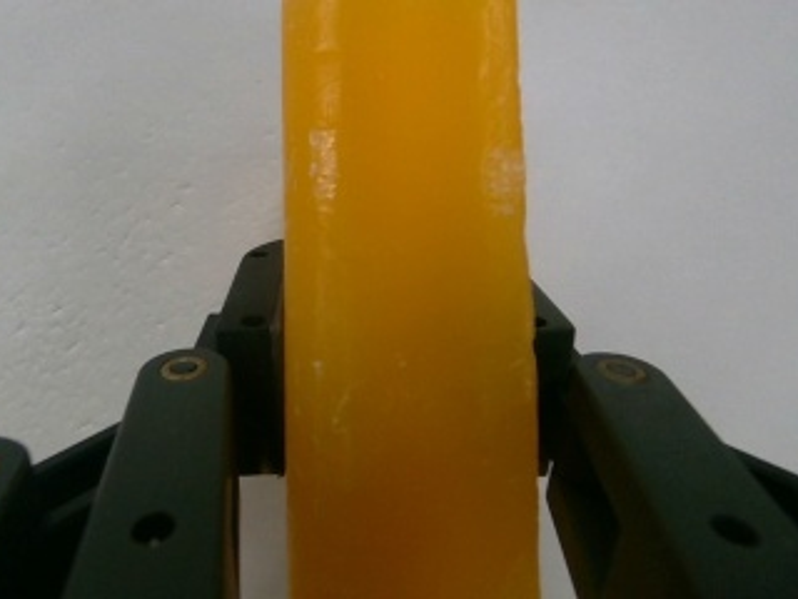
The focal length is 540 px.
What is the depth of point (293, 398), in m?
0.075
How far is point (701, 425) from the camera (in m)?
0.065
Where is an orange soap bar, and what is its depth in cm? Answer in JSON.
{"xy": [412, 433], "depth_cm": 7.2}
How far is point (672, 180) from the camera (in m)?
0.136
